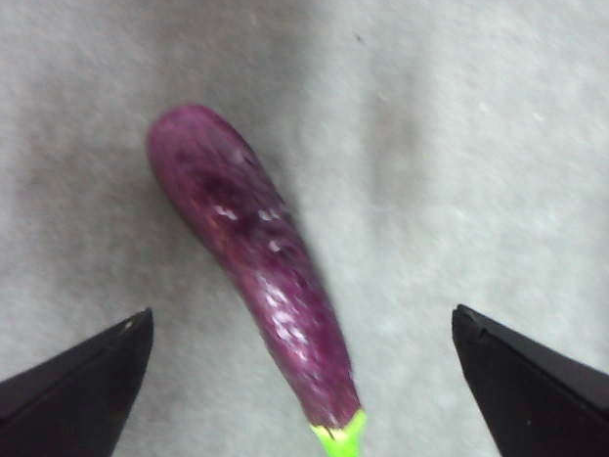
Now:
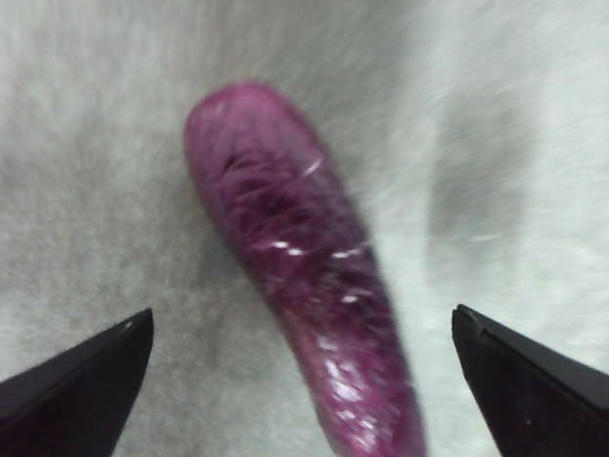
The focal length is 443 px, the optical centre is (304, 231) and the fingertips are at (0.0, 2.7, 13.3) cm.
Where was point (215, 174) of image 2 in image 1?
[174, 174]
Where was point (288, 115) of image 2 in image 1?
[220, 123]
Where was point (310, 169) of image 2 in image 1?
[240, 159]
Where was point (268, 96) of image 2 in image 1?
[204, 112]
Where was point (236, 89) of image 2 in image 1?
[180, 110]
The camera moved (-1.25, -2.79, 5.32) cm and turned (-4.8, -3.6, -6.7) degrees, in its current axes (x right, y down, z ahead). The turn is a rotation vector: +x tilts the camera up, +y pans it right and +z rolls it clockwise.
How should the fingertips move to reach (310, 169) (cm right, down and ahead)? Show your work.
Same point in image 1: (240, 159)
Lens distortion: small
Corrected for the turn = (240, 159) rotated by (4.8, 3.6, 6.7) degrees = (278, 115)
Parallax in y = 115 - 169 = -54 px
Pixels from centre = 115 - 231 = -116 px
Depth = (focal length * move down - pixels from centre * move ahead) / parallax = (443 * (-2.79) - (-116) * 5.32) / (-54) = (-1235.97 - (-617.12)) / (-54) = -618.85 / (-54) = 11.5 cm
Right of the camera = (x - centre x) * depth / focal length = (310 - 304) * 11.5 / 443 = 0.2 cm
Down from the camera = (y - centre y) * depth / focal length = (169 - 231) * 11.5 / 443 = -1.6 cm
Offset = (right, down, depth) - fingertips = (0.2, -1.6, 11.5) - (0.0, 2.7, 13.3) = (0.2, -4.3, -1.8) cm
Between the fingers? no
